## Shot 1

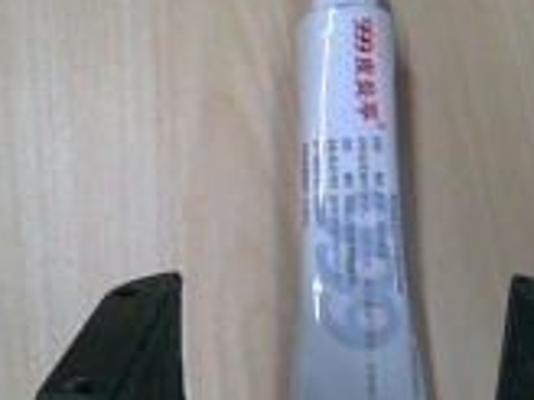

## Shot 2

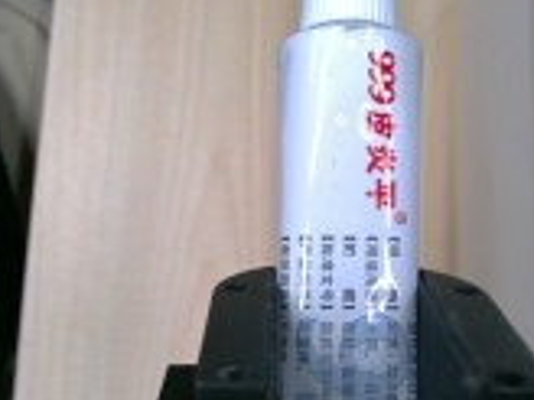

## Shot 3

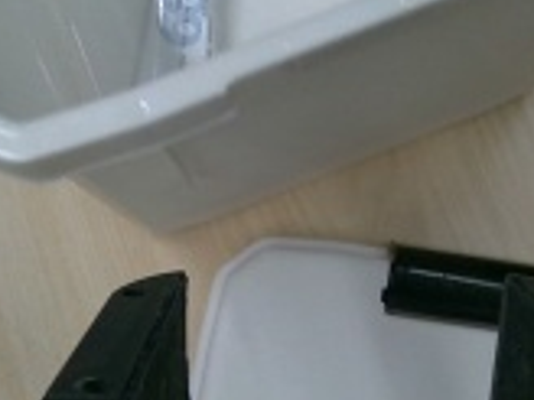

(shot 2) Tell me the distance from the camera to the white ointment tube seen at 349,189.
8.4 centimeters

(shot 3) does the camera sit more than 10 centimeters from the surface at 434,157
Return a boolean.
true

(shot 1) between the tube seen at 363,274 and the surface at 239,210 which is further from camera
the surface at 239,210

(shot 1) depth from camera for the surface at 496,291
15.4 centimeters

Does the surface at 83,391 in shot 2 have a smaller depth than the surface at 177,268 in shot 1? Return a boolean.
false

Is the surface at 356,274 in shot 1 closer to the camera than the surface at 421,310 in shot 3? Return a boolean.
true

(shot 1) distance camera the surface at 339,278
14.0 centimeters

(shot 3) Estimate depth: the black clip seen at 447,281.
21.6 centimeters

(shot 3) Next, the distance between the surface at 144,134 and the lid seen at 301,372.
11.3 centimeters

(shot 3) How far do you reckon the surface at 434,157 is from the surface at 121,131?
15.7 centimeters

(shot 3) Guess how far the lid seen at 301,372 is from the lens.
21.4 centimeters

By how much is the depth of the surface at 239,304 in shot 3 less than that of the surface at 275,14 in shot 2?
7.3 centimeters

